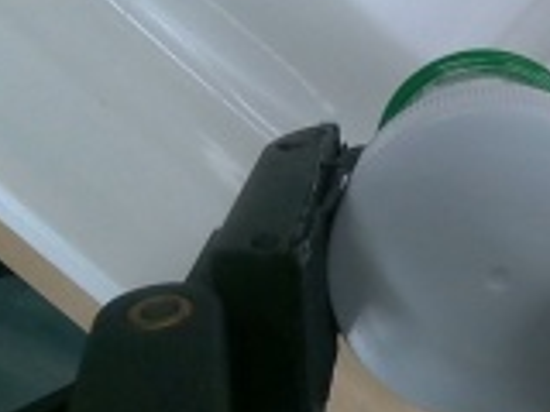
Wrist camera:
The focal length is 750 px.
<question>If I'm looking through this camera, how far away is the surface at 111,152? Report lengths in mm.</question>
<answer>It's about 240 mm away.</answer>
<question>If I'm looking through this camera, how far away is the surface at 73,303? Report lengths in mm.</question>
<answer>Looks like 356 mm.</answer>
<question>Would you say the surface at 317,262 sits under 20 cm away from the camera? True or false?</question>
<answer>True</answer>
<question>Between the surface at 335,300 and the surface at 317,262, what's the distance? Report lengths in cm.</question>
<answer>Around 0.9 cm.</answer>
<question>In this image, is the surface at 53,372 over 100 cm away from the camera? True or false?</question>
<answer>False</answer>
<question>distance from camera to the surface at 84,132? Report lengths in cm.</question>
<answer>That's 23.9 cm.</answer>
